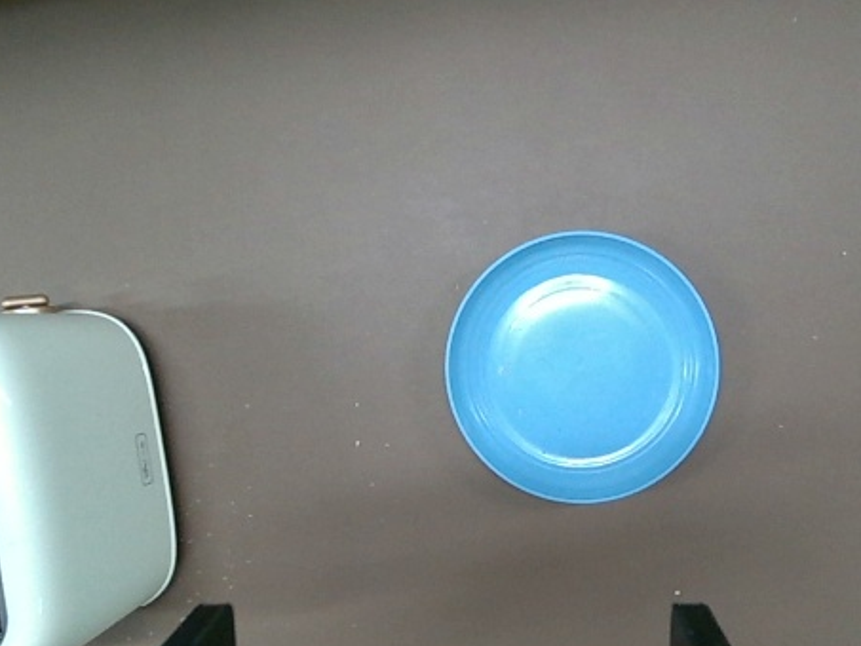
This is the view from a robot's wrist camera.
<question>When packing items in order from the camera's right side to its left side, would the gripper be packed after the white toaster?</question>
<answer>No</answer>
<question>To approach the white toaster from its side facing away from the gripper, should you come in from the right or left, in the camera's view?</question>
<answer>Left</answer>
